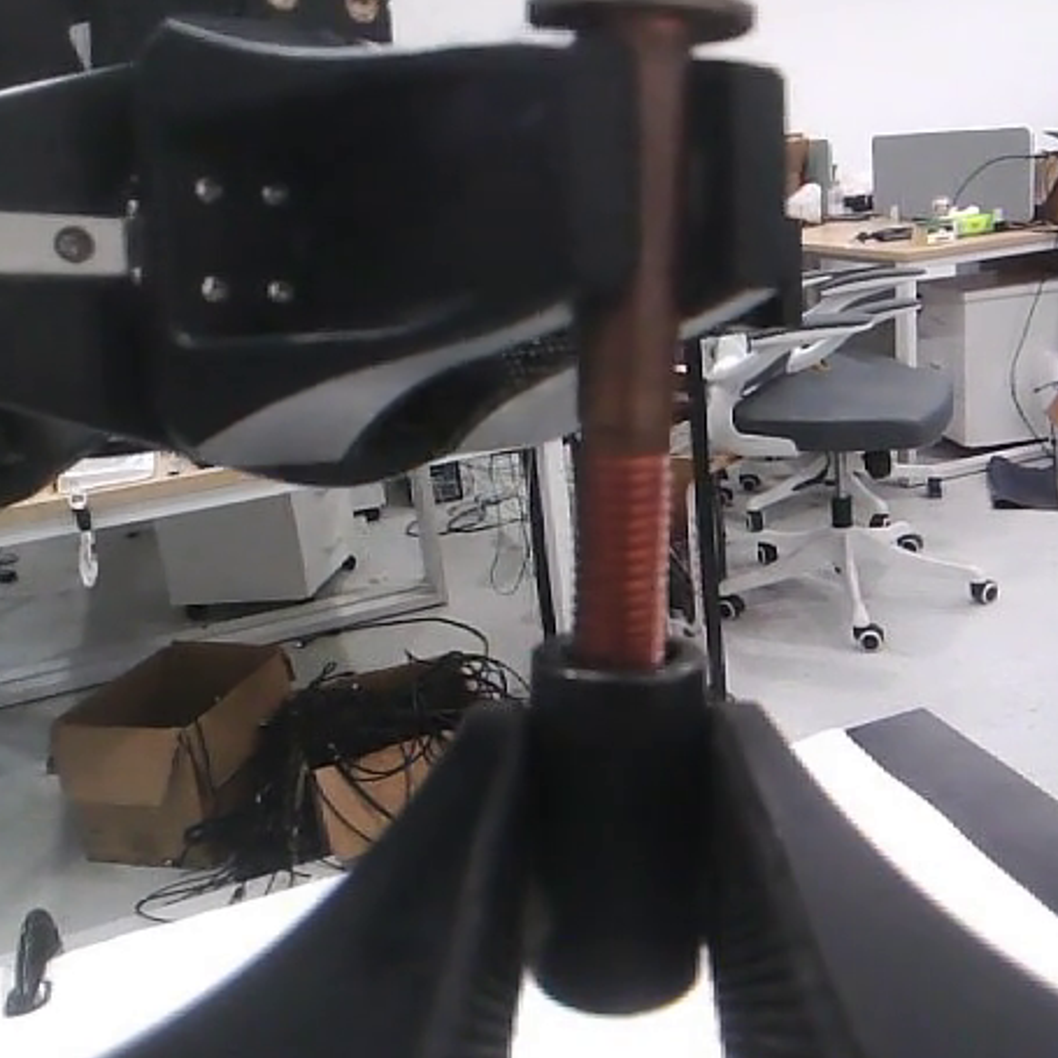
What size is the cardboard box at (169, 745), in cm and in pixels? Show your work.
Real size ≈ 40.8 cm
Edge pixels: (165, 862), (173, 644)
Size in the image = √((173 − 165)² + (862 − 644)²) = 218 px
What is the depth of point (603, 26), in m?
0.09
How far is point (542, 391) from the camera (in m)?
0.14
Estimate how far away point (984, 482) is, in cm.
331.6
